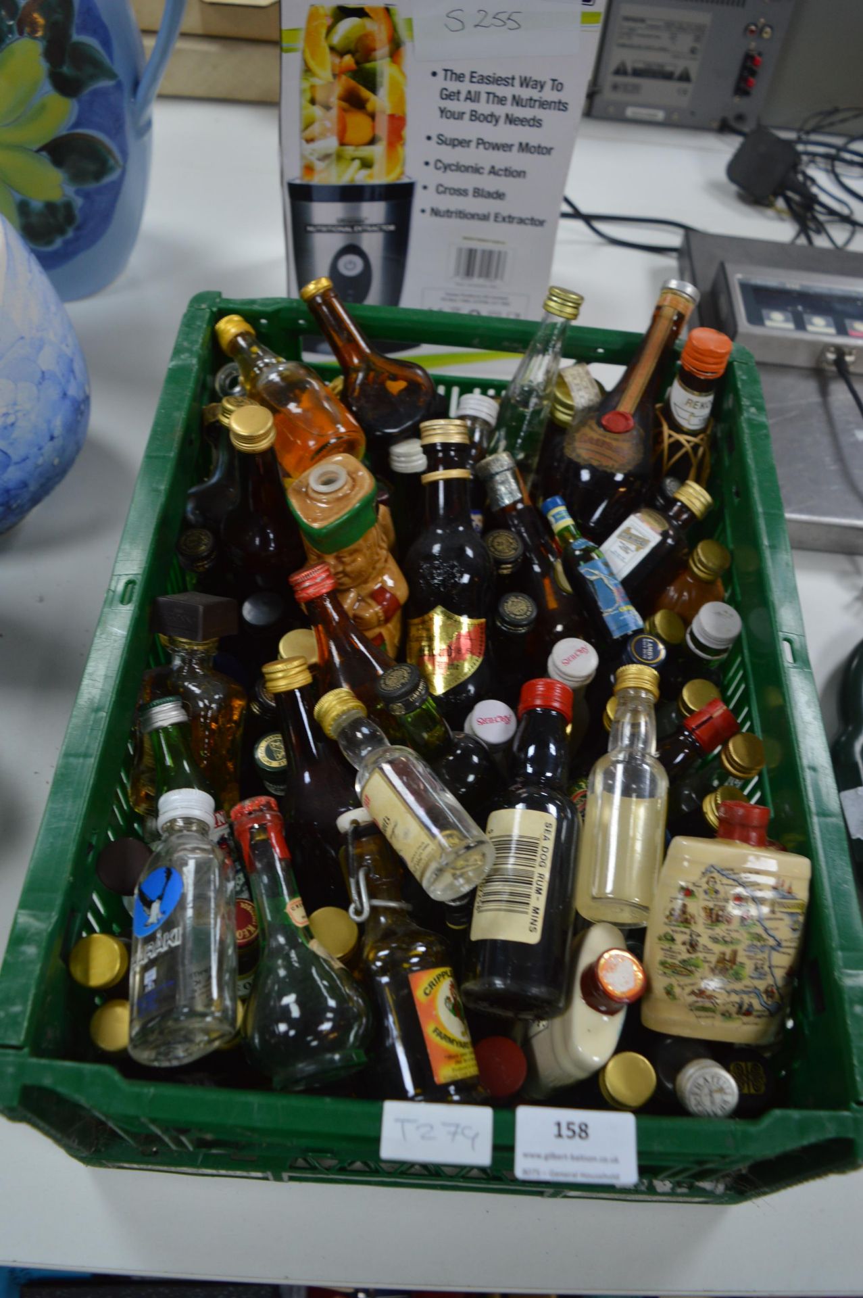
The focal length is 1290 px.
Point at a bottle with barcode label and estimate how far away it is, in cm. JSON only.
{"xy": [527, 870], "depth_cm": 43.4}
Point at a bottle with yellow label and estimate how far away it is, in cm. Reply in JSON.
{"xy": [449, 578], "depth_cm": 53.6}
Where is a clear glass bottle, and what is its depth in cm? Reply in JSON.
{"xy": [293, 973], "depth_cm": 43.3}
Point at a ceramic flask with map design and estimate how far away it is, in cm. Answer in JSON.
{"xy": [724, 932], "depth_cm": 43.3}
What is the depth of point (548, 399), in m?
0.610
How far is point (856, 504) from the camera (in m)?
0.672
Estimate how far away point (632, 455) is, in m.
0.582
